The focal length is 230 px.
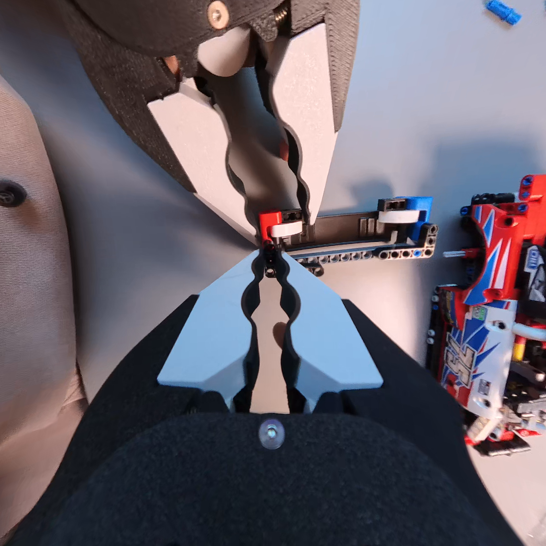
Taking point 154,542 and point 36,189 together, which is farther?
point 36,189

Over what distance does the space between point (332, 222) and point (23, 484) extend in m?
0.318

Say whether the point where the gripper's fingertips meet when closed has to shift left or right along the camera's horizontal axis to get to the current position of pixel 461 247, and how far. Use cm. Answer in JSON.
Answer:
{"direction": "right", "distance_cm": 16.0}

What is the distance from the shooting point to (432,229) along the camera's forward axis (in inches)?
6.02

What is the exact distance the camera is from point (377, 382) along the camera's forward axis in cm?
6.4

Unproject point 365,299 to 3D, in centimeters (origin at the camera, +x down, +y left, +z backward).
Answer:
(2.3, -7.9, -19.7)

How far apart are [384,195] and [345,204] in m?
0.032

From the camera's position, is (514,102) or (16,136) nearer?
(16,136)

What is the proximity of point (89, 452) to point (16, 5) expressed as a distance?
0.791ft

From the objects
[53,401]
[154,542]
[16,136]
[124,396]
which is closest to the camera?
[154,542]

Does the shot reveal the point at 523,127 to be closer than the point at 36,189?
No

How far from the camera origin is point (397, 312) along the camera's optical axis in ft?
0.664

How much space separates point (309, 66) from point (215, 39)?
0.131 ft

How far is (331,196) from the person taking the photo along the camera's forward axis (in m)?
0.176

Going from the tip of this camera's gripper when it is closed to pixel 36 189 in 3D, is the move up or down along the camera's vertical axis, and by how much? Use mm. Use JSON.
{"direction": "up", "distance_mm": 35}

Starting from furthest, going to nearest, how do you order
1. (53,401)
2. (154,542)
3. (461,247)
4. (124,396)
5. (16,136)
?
(461,247)
(53,401)
(16,136)
(124,396)
(154,542)

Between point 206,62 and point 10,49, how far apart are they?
14.3 centimetres

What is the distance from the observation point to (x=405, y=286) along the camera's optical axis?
0.648ft

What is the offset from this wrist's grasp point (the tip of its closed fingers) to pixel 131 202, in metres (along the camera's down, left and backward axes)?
(-0.036, 0.101, -0.011)

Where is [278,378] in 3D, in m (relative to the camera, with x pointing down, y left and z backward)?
(0.095, -0.005, -0.205)

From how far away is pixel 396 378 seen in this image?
6.5 centimetres

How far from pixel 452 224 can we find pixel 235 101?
19.2 centimetres

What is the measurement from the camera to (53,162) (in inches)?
6.05

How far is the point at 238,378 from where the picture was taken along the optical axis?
0.227 ft

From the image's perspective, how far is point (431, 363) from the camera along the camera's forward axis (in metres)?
0.211

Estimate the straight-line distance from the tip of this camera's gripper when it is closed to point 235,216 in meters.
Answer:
0.034

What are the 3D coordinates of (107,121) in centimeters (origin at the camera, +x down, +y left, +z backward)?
(-10.0, 11.0, -15.2)
